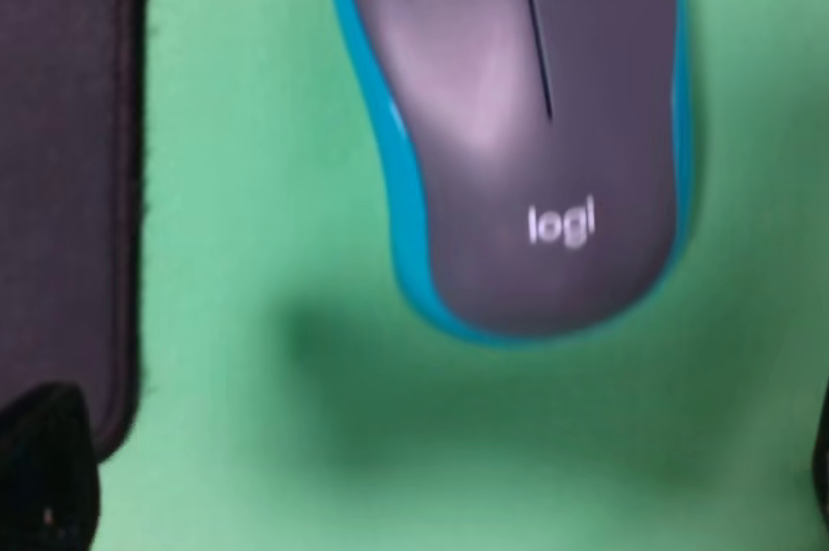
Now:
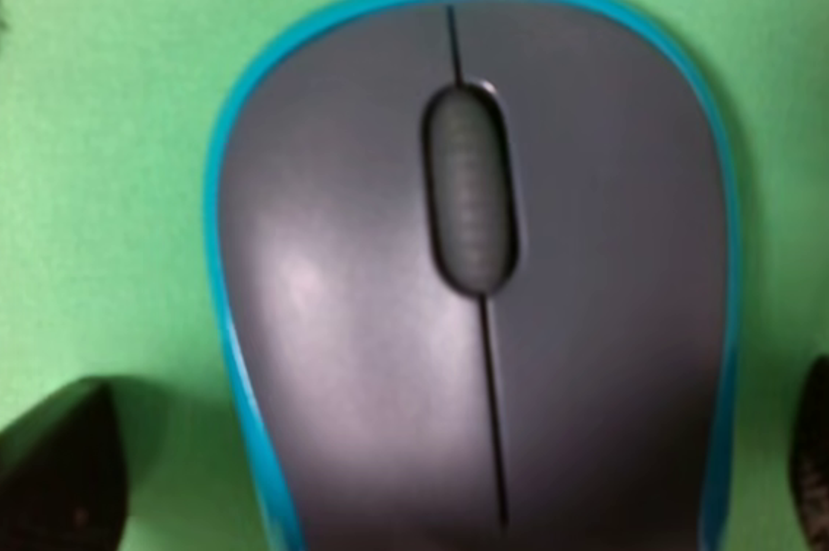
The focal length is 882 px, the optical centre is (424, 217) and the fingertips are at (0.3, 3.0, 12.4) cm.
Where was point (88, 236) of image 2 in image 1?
[236, 7]
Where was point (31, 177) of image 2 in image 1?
out of view
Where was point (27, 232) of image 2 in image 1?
[190, 8]
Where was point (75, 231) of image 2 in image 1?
[226, 4]
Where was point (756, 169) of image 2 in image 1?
out of view
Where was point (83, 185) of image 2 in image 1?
out of view
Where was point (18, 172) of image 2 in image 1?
out of view
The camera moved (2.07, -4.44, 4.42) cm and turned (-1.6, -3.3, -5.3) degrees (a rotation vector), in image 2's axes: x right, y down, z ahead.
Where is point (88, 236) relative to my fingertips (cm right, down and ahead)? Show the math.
In image 1: (236, 7)
Lens distortion: small
With the camera's turn undone = (236, 7) rotated by (1.6, 3.3, 5.3) degrees = (308, -31)
Parallax in y = -31 - 236 = -267 px
Pixels from centre = -31 - 217 = -248 px
Depth = (focal length · move down - pixels from centre · move ahead) / parallax = (882 · (-4.44) - (-248) · 4.42) / (-267) = (-3916.08 - (-1096.16)) / (-267) = -2819.92 / (-267) = 10.6 cm
Right of the camera = (x - centre x) · depth / focal length = (88 - 424) · 10.6 / 882 = -4.0 cm
Down from the camera = (y - centre y) · depth / focal length = (236 - 217) · 10.6 / 882 = 0.2 cm
Offset = (right, down, depth) - fingertips = (-4.0, 0.2, 10.6) - (0.3, 3.0, 12.4) = (-4.3, -2.8, -1.8) cm
Would closing now pinch that exact spot? no
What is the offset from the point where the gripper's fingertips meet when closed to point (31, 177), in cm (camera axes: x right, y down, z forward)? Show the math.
In image 1: out of view, so can't triangulate
Depth by eye ≈ 10.6 cm
Right of the camera = (x - centre x) · depth / focal length = (31 - 424) · 10.6 / 882 = -4.7 cm
Down from the camera = (y - centre y) · depth / focal length = (177 - 217) · 10.6 / 882 = -0.5 cm
Offset = (right, down, depth) - fingertips = (-4.7, -0.5, 10.6) - (0.3, 3.0, 12.4) = (-5.0, -3.5, -1.8) cm
Would closing now pinch that exact spot? no
